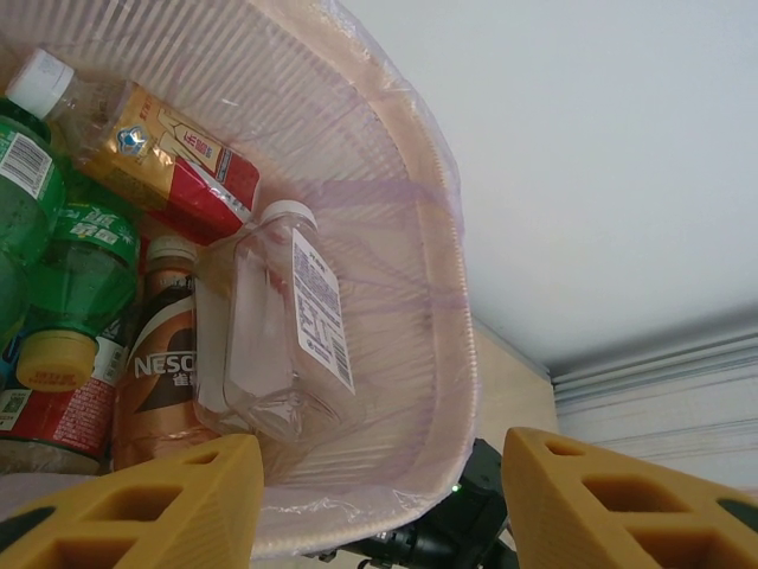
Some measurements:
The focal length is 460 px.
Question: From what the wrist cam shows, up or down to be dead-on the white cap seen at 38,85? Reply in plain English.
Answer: Looks like up.

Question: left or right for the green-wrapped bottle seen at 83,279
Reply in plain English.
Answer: The answer is left.

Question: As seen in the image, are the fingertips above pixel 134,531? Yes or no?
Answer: Yes.

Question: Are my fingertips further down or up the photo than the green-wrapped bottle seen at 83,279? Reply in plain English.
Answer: The fingertips are further down in the photo.

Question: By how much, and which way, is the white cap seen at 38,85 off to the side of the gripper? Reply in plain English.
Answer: About 16.1 cm left, I think.

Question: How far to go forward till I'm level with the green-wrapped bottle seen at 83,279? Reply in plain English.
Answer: 14.3 cm in the pointing direction.

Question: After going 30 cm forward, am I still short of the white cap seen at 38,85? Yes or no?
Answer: No

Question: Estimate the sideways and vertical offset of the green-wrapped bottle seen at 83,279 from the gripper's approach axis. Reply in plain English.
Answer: It's 15.2 cm left and 3.1 cm down in the gripper's frame.

